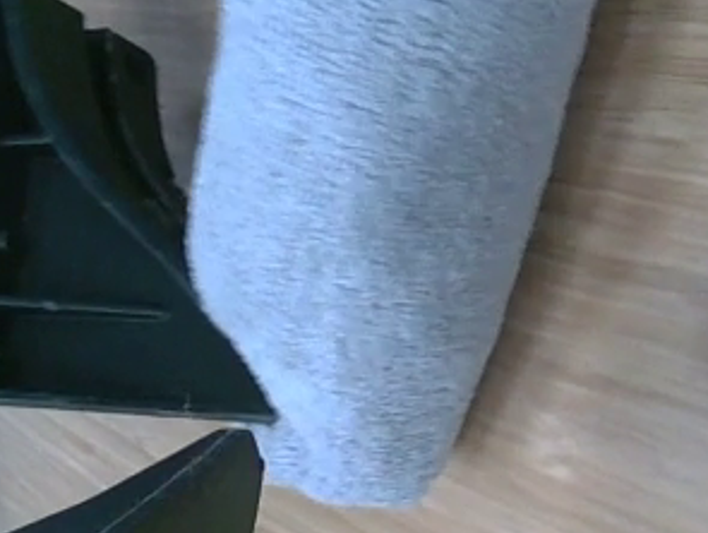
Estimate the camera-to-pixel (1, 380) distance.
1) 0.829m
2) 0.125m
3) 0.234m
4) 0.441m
3)
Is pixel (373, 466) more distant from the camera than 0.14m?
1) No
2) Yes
2)
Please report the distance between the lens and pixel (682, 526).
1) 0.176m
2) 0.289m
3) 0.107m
1)
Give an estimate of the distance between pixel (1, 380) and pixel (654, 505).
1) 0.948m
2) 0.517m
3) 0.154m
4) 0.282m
3)
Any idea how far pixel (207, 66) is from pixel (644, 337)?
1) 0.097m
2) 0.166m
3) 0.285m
2)
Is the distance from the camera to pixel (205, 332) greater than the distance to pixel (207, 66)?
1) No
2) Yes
1)
